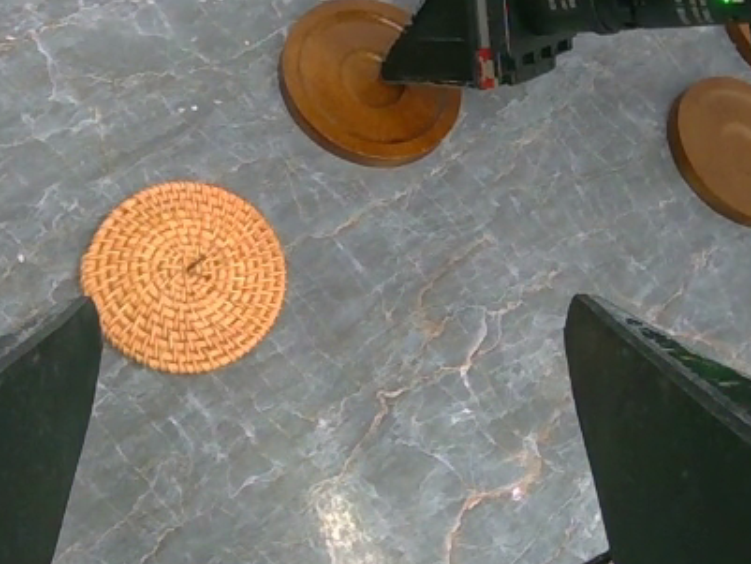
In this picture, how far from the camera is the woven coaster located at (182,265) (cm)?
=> 39.8 cm
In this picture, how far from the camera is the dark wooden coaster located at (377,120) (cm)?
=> 46.2 cm
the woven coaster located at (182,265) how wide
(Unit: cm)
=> 9.6 cm
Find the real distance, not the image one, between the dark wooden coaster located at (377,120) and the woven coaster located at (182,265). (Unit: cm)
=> 14.1 cm
